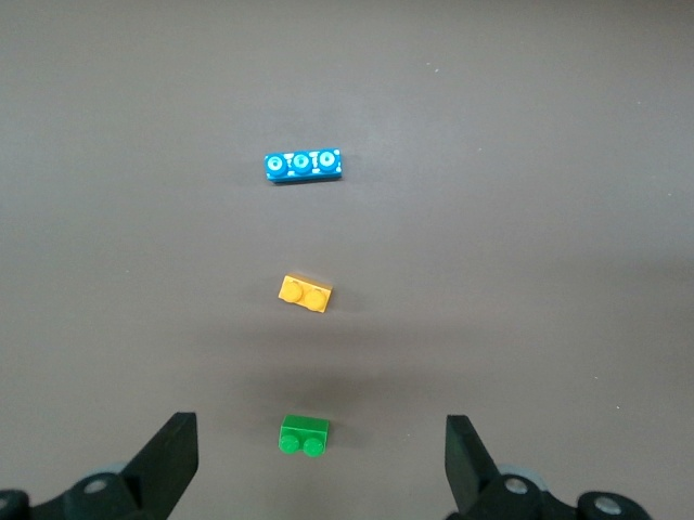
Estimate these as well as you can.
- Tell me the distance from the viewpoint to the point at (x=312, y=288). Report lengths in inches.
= 21.3
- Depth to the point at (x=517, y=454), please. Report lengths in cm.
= 60.2
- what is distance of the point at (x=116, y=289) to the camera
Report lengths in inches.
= 22.9
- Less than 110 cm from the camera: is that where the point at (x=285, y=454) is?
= Yes.
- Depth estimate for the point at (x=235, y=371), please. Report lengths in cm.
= 59.2
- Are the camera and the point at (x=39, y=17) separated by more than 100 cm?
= No.
